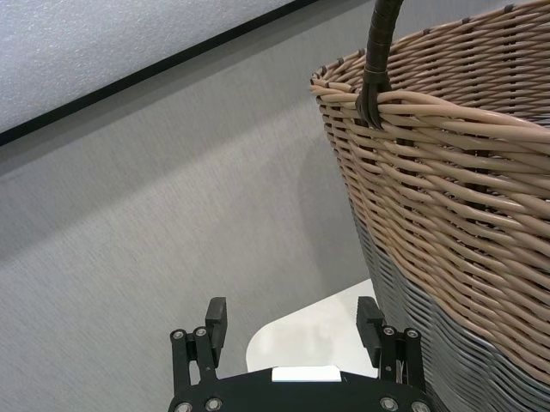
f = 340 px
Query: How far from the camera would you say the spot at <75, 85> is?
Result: 0.370 metres
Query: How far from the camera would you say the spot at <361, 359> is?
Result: 0.429 metres
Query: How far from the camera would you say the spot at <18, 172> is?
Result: 0.384 metres
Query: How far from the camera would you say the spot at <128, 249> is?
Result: 0.466 metres
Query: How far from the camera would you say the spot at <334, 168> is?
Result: 0.570 metres
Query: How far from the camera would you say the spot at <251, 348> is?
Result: 0.495 metres
